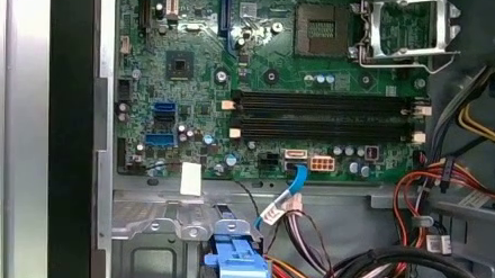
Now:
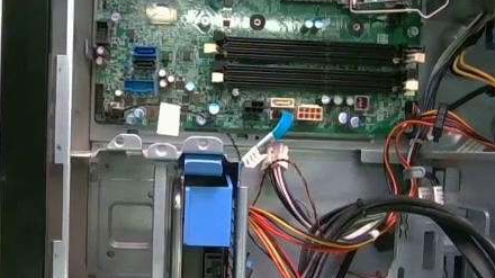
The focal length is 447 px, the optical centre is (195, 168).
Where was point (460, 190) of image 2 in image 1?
[467, 242]
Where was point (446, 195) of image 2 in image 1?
[453, 244]
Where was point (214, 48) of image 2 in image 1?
[231, 105]
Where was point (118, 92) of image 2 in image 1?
[140, 147]
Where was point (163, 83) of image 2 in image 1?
[183, 138]
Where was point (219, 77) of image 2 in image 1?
[237, 133]
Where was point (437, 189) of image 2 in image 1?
[444, 238]
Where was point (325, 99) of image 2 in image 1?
[337, 150]
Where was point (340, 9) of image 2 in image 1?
[350, 63]
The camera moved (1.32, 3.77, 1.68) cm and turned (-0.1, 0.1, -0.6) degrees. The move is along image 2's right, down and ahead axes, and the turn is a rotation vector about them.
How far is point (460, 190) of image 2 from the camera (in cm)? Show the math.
Same point in image 1: (467, 242)
Lens distortion: small
Without the rotation = (467, 242) rotated by (0.1, -0.1, 0.6) degrees = (465, 244)
Disparity in y = 244 - 190 = 54 px
Pixels from centre = 244 - 168 = 76 px
Depth = (focal length * move down - pixels from centre * move ahead) / disparity = (447 * 3.77 - 76 * 1.68) / 54 = (1685.19 - 127.68) / 54 = 1557.51 / 54 = 28.8 cm
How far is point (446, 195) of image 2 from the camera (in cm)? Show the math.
Same point in image 1: (453, 244)
Lens distortion: small
Without the rotation = (453, 244) rotated by (0.1, -0.1, 0.6) degrees = (451, 246)
Disparity in y = 246 - 195 = 51 px
Pixels from centre = 246 - 168 = 78 px
Depth = (focal length * move down - pixels from centre * move ahead) / disparity = (447 * 3.77 - 78 * 1.68) / 51 = (1685.19 - 131.04) / 51 = 1554.15 / 51 = 30.5 cm
